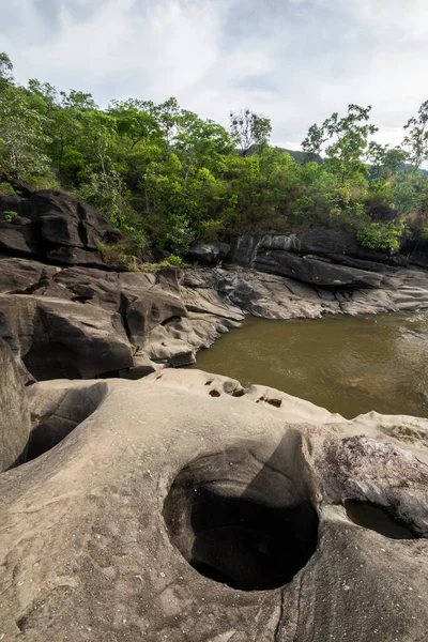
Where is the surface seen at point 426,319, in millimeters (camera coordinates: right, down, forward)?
(14262, -108, 19562)

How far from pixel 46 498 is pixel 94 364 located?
695cm

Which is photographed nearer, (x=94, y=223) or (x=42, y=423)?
(x=42, y=423)

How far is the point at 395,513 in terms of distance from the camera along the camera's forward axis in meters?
4.13

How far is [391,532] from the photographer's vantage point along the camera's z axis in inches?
161

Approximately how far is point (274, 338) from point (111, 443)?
41.4 ft

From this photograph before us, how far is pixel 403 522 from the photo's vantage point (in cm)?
409

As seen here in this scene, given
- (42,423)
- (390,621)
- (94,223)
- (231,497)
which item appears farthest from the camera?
(94,223)

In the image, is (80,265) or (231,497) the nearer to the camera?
(231,497)

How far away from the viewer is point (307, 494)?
442 cm

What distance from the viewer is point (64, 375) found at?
32.7ft

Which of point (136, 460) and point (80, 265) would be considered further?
point (80, 265)

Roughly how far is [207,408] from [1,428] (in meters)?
3.51

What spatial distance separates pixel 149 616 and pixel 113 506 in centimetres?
108

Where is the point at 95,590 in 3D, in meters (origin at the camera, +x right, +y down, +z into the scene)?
(-1.10, 2.50, 2.71)

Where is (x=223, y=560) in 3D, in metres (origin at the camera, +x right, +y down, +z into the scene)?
(0.15, 3.91, 4.77)

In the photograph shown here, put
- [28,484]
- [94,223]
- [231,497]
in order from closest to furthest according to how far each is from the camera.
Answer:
[28,484], [231,497], [94,223]

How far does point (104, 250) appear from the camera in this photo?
14.2 m

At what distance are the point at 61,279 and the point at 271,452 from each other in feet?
33.7

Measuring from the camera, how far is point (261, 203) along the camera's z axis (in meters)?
25.9

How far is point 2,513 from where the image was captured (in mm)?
3291

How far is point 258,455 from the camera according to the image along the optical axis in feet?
16.8

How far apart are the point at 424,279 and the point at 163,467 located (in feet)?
89.5
